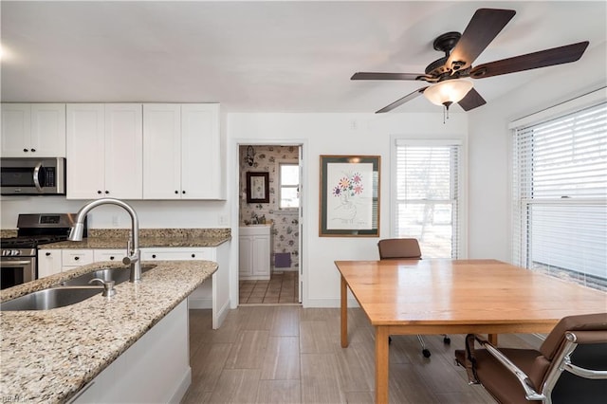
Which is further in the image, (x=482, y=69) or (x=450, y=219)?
(x=450, y=219)

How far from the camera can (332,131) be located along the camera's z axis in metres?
3.29

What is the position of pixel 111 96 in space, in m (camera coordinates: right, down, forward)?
(-2.01, -1.10, 2.71)

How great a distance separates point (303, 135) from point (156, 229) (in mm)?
2188

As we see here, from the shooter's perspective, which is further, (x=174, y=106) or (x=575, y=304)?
(x=174, y=106)

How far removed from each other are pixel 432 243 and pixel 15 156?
196 inches

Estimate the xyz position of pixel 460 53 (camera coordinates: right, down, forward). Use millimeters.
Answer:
(820, -775, 1357)

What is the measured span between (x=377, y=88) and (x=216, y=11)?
62.8 inches

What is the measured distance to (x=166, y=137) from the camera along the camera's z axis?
114 inches

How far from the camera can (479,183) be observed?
3.09 metres

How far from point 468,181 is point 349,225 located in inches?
63.1

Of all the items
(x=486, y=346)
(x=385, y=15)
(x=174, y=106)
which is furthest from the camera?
(x=174, y=106)

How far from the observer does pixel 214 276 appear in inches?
108

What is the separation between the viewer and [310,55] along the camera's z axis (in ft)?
6.28

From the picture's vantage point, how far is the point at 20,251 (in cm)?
249

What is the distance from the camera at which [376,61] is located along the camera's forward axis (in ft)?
6.52

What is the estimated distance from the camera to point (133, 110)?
288cm

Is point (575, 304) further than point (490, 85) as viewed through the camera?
No

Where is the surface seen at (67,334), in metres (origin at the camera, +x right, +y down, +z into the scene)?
(-0.75, 0.42, 0.82)

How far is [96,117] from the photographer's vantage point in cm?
289

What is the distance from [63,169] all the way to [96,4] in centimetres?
226

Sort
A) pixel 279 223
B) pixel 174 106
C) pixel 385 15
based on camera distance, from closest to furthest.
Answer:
pixel 385 15 < pixel 174 106 < pixel 279 223

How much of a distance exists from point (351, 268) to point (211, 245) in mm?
1453
